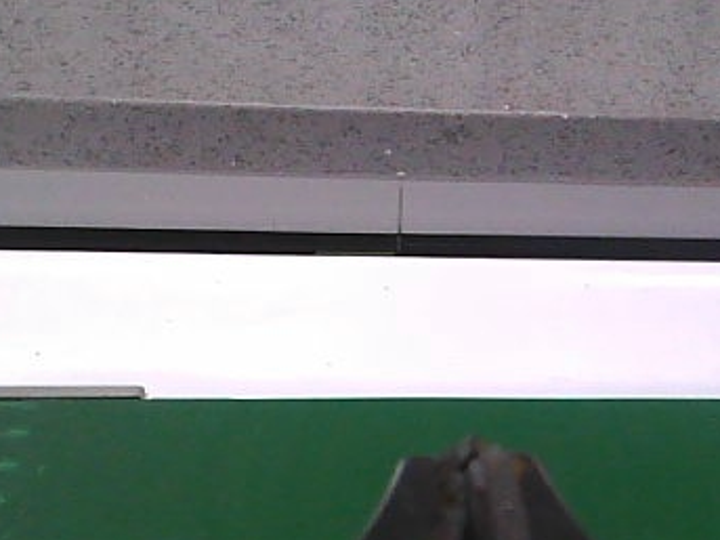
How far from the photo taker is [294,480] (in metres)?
0.366

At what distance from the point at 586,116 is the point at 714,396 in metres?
0.149

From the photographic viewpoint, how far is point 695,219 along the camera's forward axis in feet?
1.790

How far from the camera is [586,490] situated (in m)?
0.357

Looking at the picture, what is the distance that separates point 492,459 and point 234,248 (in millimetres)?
479

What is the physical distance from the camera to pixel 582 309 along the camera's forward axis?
0.529 m

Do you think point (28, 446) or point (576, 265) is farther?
point (576, 265)

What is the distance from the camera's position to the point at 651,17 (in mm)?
572

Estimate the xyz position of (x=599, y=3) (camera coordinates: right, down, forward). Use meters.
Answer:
(0.137, -0.153, 0.585)

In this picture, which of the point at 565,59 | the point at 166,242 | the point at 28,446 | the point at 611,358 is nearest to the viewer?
the point at 28,446

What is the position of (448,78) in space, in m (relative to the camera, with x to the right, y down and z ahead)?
(0.045, -0.097, 0.521)

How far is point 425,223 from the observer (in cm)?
55.9

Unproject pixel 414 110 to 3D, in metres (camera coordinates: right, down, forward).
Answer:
(0.027, -0.077, 0.500)

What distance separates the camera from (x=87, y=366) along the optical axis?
50.4cm

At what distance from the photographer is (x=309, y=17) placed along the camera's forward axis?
56.8 centimetres

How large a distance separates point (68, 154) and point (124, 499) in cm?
22.1

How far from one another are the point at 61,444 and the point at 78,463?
1.1cm

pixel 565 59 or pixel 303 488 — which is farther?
pixel 565 59

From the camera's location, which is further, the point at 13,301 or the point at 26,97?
the point at 13,301

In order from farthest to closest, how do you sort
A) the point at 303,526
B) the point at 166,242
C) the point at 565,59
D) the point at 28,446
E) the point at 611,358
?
1. the point at 166,242
2. the point at 565,59
3. the point at 611,358
4. the point at 28,446
5. the point at 303,526

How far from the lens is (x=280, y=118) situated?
19.88 inches

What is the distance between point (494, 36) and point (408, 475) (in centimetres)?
47.6

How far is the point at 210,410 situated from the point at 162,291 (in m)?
0.167
